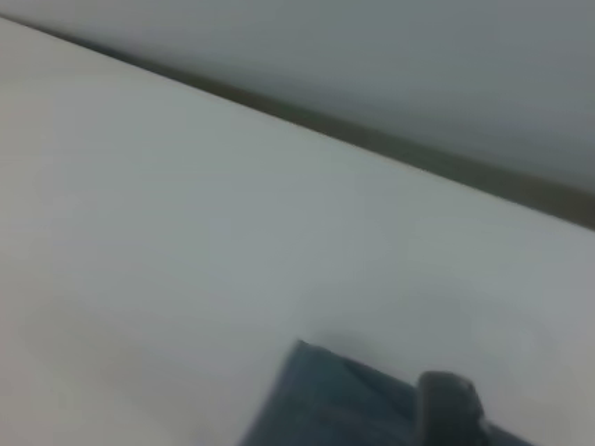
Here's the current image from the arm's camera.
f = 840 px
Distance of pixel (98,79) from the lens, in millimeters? 765 mm.
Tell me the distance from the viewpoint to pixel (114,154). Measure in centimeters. 70.8 cm.
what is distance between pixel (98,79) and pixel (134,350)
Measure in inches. 11.2 in.
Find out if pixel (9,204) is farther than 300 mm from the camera Yes.
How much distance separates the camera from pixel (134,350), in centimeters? 59.3 cm.
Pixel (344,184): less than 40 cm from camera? No.
